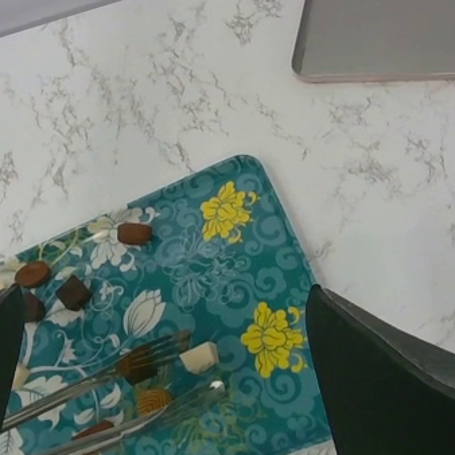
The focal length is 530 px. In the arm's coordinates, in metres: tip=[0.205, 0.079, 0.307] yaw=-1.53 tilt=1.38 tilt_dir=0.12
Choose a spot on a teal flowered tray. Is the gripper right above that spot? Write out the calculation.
Teal flowered tray: at (222, 273)
Going straight down, the gripper lands at: (312, 431)
Gap right in the picture ≈ -0.060 m
Gap up in the picture ≈ 0.137 m
Picture right, in the arm's axes = (cos(yaw), sin(yaw)) = (cos(-1.53), sin(-1.53)) = (0.041, -0.999)
Picture up, in the arm's axes = (-sin(yaw), cos(yaw)) = (0.999, 0.041)
Move = gap right · picture right + gap up · picture up = -0.060 · (0.041, -0.999) + 0.137 · (0.999, 0.041) = (0.134, 0.066) m
New position = tip + move = (0.205, 0.079) + (0.134, 0.066) = (0.339, 0.145) m
Length of the move = √(0.134² + 0.066²) = 0.149 m
Lined up (within 0.02 m)? 0.149 ≥ 0.02, so no
